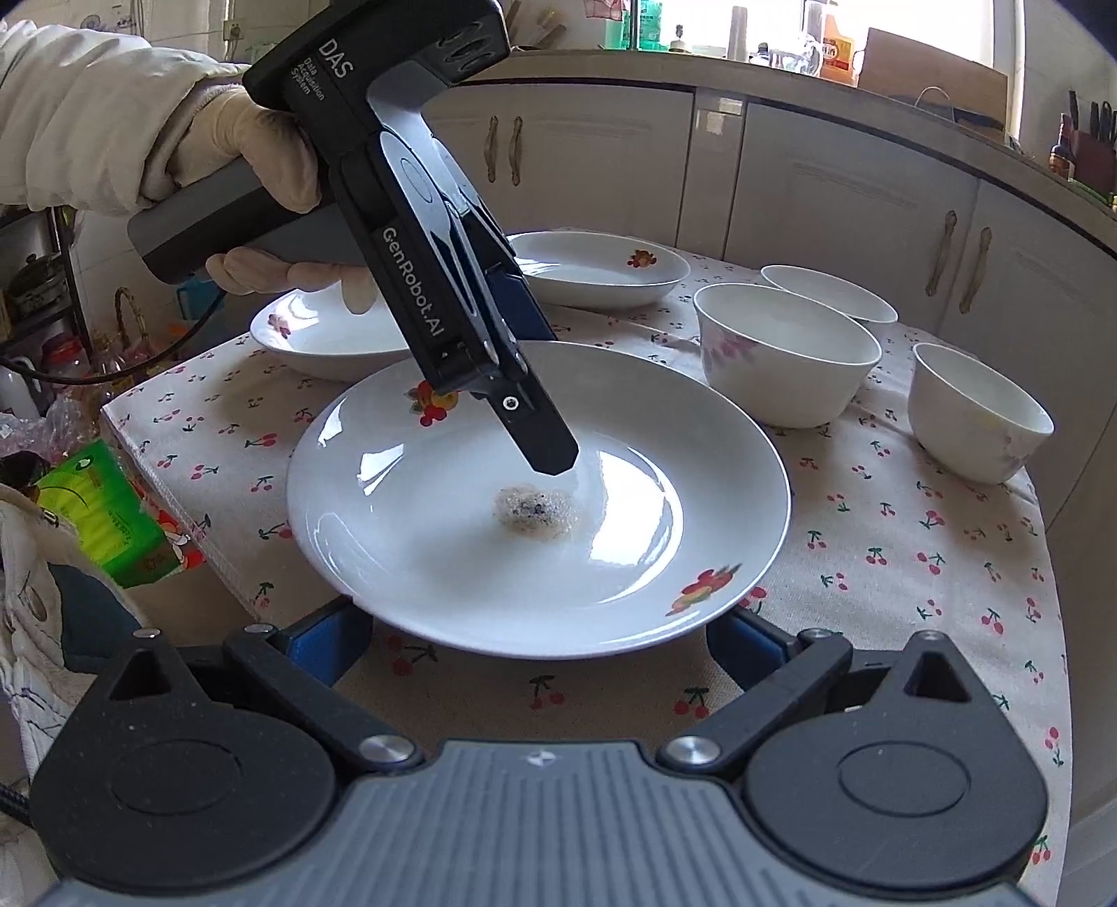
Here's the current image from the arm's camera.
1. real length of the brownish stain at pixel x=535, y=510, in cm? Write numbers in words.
three centimetres
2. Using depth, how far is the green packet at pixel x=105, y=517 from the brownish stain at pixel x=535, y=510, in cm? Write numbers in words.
sixty centimetres
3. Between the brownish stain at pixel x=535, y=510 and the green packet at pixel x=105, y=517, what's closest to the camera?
the brownish stain
